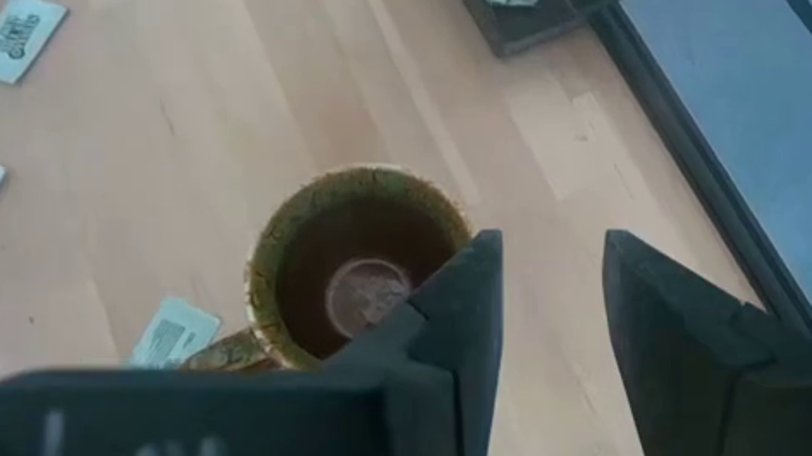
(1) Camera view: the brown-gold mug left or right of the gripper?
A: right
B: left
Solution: B
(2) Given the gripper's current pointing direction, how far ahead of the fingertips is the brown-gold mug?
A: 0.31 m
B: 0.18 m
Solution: B
